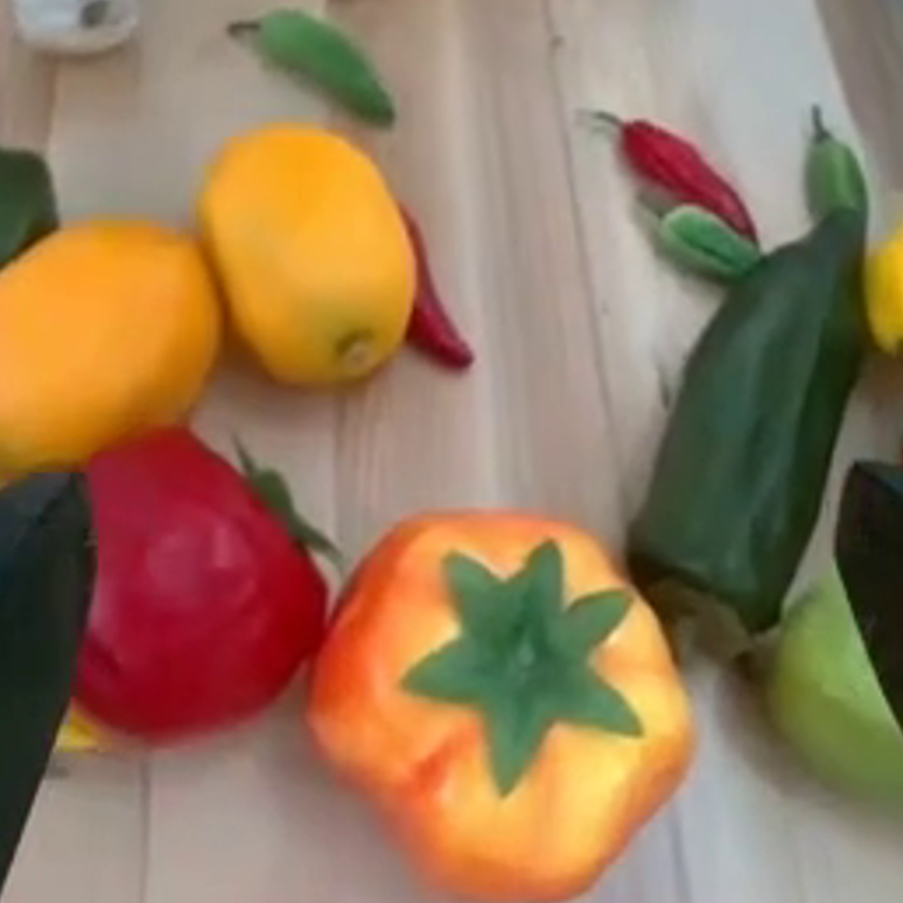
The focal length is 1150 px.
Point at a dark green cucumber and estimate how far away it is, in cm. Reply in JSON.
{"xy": [743, 463], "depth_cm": 28.0}
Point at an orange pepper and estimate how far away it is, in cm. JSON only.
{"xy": [502, 715], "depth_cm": 21.7}
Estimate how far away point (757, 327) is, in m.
0.30
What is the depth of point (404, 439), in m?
0.31
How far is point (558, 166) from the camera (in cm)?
36.4
